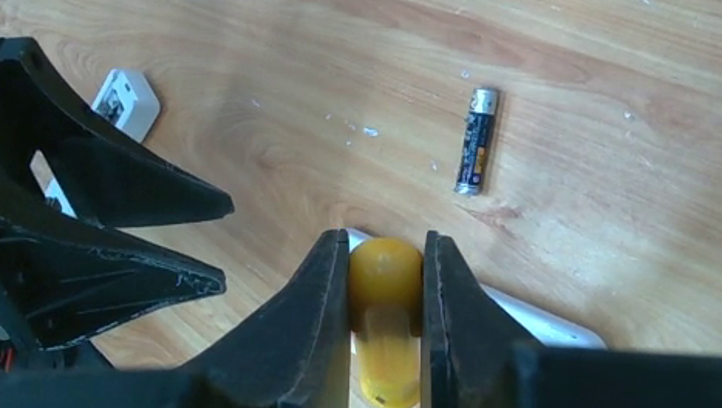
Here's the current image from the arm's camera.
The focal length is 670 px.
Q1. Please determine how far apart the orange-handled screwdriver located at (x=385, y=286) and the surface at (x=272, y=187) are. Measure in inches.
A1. 8.9 inches

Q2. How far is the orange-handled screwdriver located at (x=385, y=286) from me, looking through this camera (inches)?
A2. 4.9 inches

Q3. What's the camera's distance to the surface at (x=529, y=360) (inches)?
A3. 1.4 inches

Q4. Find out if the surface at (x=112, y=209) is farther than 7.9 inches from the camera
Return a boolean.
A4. true

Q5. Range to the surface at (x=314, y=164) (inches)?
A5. 12.8 inches

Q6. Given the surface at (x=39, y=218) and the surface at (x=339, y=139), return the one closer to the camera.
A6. the surface at (x=39, y=218)

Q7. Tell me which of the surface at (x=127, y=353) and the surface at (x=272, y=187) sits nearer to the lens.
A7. the surface at (x=272, y=187)

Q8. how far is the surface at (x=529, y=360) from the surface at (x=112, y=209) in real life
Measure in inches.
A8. 12.5 inches

